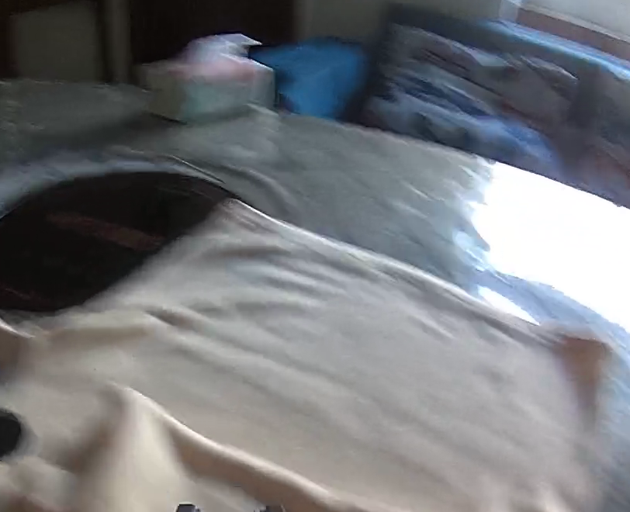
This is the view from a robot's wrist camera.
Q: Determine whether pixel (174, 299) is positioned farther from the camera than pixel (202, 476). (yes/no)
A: Yes.
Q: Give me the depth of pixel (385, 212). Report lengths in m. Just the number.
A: 0.47
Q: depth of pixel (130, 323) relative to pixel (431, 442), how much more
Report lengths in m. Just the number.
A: 0.04
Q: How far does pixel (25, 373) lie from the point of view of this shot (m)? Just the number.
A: 0.26
